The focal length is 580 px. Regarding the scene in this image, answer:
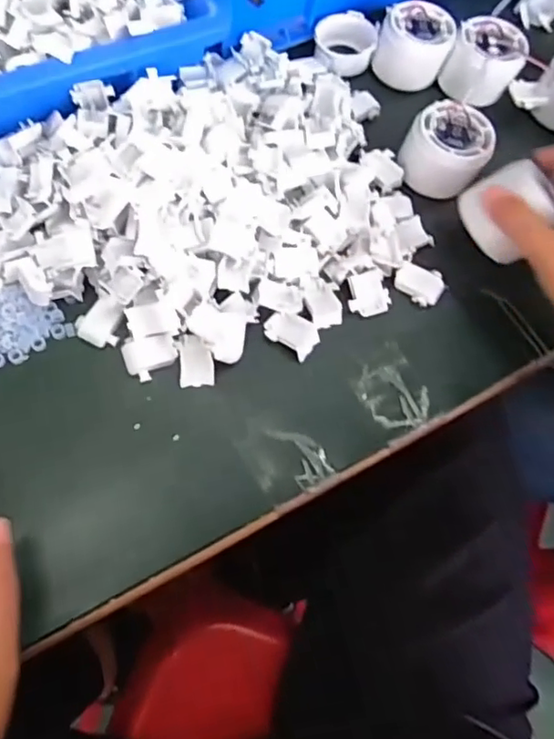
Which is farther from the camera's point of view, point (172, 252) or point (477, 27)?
point (477, 27)

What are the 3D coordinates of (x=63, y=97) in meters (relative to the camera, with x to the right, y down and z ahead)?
(-0.150, -0.191, 0.361)

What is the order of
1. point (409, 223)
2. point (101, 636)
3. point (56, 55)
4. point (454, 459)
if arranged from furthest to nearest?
point (101, 636) → point (454, 459) → point (409, 223) → point (56, 55)

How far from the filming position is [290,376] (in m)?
0.389

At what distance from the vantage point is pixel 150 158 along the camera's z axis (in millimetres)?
345

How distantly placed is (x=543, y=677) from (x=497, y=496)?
30.11 inches

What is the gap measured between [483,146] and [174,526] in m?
0.331

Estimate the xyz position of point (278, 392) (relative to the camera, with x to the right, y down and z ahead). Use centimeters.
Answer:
(-0.2, 1.0, 38.5)

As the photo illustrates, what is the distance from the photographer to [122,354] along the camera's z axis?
36.7 centimetres

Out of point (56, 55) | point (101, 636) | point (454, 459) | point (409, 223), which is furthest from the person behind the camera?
point (101, 636)

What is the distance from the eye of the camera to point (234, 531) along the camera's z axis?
1.177ft

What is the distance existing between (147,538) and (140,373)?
95mm

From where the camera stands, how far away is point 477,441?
56.8 cm

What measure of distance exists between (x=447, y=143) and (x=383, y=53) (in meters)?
0.121

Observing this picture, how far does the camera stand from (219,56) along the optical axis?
0.426m

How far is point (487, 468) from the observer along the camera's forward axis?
0.569 metres

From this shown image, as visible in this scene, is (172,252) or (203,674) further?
(203,674)

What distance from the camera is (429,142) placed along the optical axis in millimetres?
413

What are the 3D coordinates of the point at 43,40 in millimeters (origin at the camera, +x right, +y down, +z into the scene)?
(-156, -218, 334)

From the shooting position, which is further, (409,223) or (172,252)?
(409,223)

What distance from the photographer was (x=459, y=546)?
1.792 feet

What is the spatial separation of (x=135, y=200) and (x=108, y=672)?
0.602 m

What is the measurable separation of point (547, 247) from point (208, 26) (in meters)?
0.272
